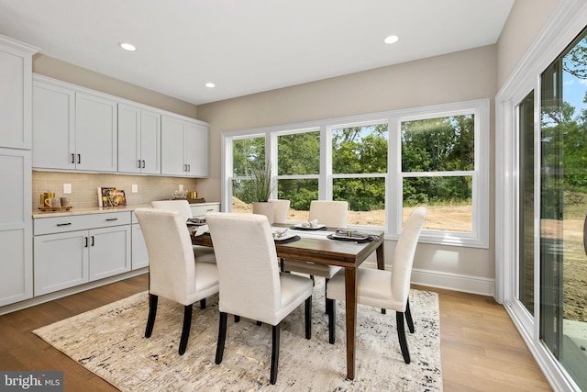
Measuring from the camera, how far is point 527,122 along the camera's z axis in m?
2.33

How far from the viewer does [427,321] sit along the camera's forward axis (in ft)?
7.95

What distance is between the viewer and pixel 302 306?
2.78 m

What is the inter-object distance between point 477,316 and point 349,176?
2.10 m

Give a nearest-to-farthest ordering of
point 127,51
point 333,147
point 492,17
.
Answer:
1. point 492,17
2. point 127,51
3. point 333,147

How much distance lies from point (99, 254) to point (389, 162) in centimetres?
370

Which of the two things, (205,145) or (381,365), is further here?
(205,145)

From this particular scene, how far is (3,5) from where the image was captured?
2324 mm

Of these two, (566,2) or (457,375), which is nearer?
(566,2)

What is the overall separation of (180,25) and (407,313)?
3.24 m

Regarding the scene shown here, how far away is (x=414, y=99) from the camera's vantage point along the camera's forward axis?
133 inches

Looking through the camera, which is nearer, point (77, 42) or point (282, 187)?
point (77, 42)

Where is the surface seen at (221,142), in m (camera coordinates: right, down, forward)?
(-1.29, -0.95, 4.93)

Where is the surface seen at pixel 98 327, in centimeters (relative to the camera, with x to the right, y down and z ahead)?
(-164, 110, 232)

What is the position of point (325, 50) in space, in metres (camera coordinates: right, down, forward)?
(0.36, -1.64, 3.13)

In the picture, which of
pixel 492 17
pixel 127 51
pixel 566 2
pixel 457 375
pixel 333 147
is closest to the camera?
pixel 566 2

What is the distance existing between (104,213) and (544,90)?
14.2 ft

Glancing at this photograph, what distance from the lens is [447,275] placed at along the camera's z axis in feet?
10.5

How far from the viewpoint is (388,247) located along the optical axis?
358 cm

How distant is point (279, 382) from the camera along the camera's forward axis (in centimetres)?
166

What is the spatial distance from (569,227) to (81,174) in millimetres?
4852

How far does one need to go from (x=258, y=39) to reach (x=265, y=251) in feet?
7.70

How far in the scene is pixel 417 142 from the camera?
344 cm
